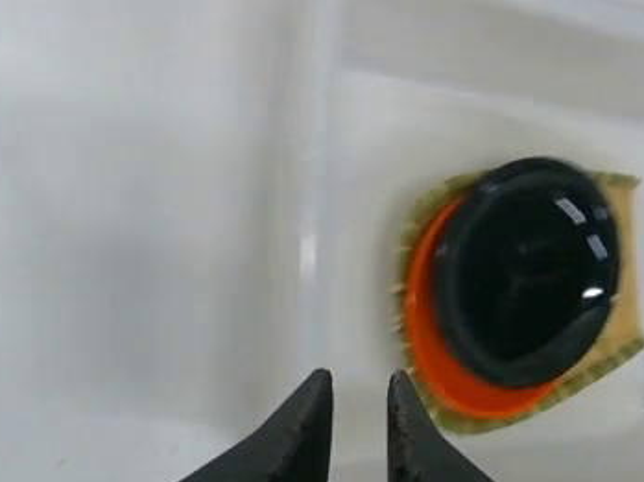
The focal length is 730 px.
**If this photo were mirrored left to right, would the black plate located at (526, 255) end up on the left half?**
Yes

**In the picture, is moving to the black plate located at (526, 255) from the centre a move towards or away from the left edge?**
Away from

